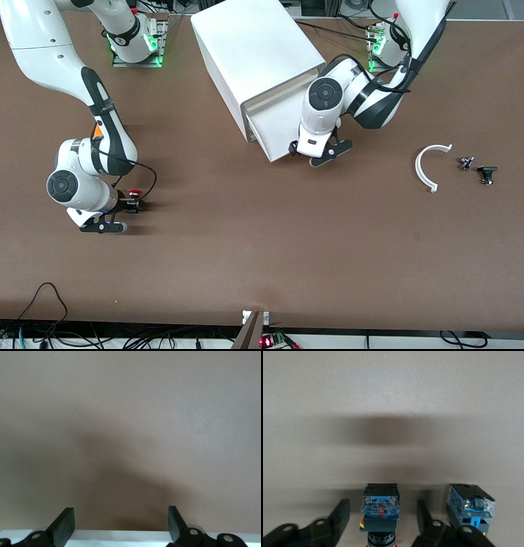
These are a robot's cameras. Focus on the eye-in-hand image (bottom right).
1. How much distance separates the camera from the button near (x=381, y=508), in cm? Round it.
15 cm
